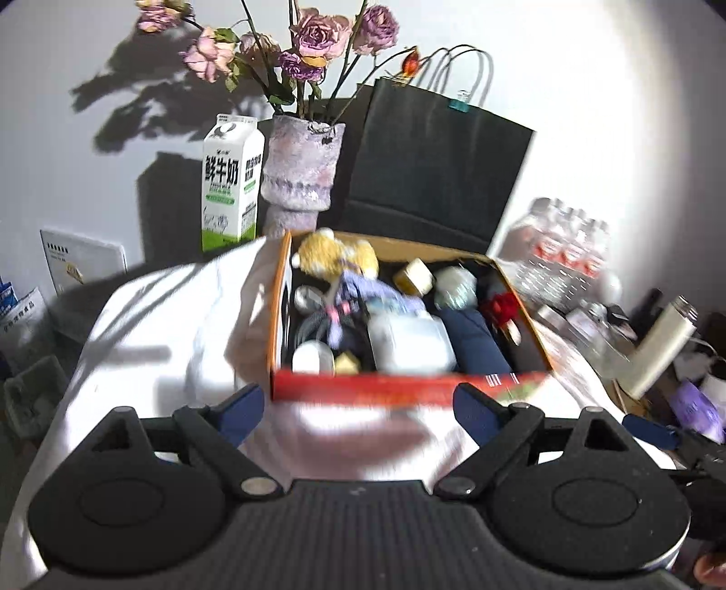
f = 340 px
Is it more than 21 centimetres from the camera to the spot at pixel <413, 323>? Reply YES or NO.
YES
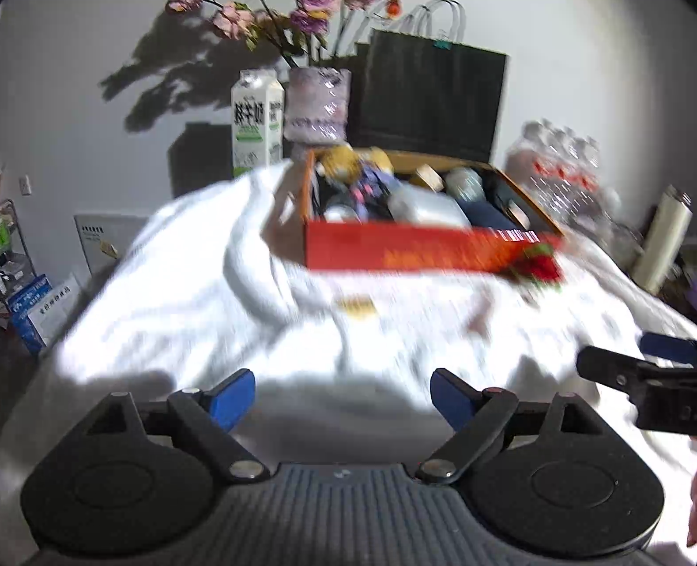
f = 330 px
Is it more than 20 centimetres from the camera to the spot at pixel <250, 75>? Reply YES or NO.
YES
